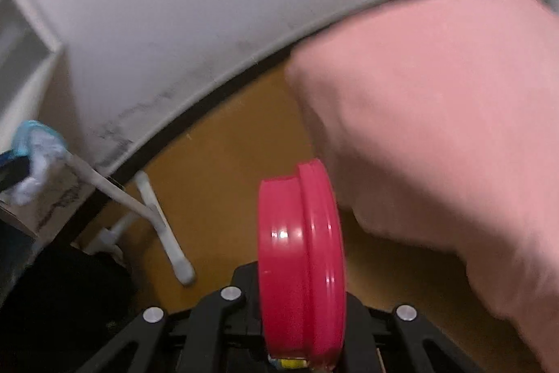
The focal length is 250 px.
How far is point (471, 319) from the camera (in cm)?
47.1
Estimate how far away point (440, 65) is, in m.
0.344
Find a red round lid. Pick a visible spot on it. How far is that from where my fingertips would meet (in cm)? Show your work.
Where the fingertips would meet: at (280, 254), depth ~ 12.9 cm
Red round lid: at (301, 267), depth ~ 6.4 cm
Ahead = object depth - fingertip depth = 6.4 - 12.9 = -6.5 cm
Right of the fingertips ~ 0.5 cm
Down from the fingertips ~ -1.5 cm
Distance = sqrt(ahead**2 + right**2 + down**2) = sqrt((-6.5)**2 + 0.5**2 + (-1.5)**2) = 6.7 cm
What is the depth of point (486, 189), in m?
0.236
